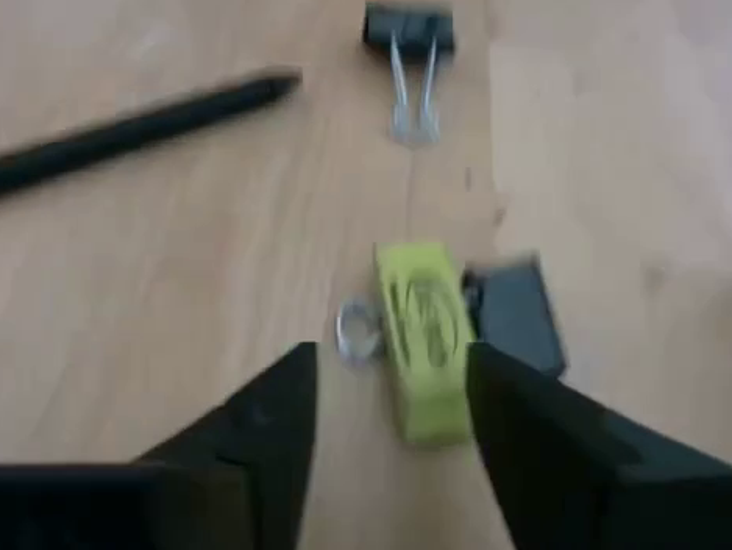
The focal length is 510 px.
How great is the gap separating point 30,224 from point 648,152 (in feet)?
0.67

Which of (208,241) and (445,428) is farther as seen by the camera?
(208,241)

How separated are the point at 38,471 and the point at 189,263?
10.3cm

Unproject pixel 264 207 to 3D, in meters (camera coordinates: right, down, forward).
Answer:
(-0.030, -0.020, 0.146)

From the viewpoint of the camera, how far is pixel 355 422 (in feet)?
0.39

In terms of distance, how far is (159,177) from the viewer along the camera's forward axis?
0.477ft

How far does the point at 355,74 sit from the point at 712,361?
146 mm

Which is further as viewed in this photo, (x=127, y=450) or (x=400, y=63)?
(x=400, y=63)

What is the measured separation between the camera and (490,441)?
3.63 inches

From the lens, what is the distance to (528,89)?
19.6cm

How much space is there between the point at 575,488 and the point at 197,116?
139 millimetres

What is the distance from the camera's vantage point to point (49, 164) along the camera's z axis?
0.13 metres

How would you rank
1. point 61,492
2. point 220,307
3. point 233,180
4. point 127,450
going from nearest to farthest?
1. point 61,492
2. point 127,450
3. point 220,307
4. point 233,180

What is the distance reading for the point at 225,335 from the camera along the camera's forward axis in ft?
0.41

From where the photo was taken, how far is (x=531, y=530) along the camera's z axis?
78mm

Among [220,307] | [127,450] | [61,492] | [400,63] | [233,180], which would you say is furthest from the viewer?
[400,63]

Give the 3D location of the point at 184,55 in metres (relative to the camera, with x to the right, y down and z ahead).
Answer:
(-0.064, -0.077, 0.174)

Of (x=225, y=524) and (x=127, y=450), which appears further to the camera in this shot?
(x=127, y=450)

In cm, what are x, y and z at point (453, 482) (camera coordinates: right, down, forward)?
(2.0, 4.7, 11.6)

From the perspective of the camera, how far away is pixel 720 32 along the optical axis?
24.4 cm

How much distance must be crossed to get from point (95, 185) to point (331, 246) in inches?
2.74

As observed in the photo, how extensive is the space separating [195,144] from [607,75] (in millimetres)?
166

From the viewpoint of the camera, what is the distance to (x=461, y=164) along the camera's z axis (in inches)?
6.65
